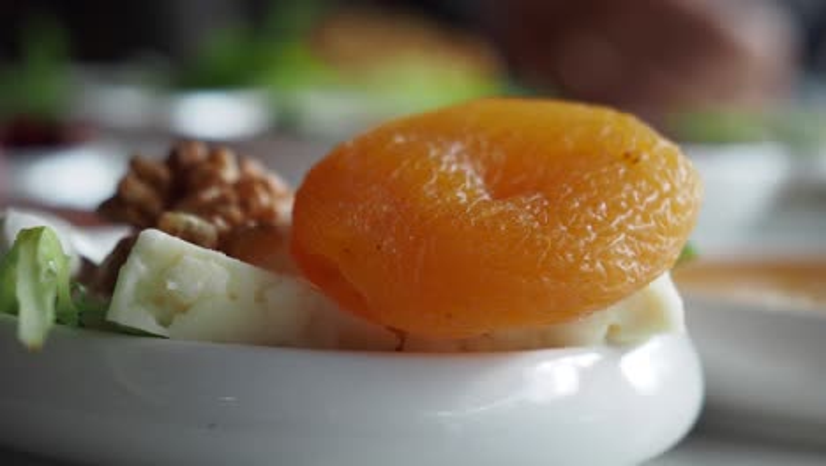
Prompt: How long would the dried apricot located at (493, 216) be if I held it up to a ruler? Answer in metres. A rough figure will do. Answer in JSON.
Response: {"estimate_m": 0.04}

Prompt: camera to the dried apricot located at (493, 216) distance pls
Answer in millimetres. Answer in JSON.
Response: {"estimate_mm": 193}

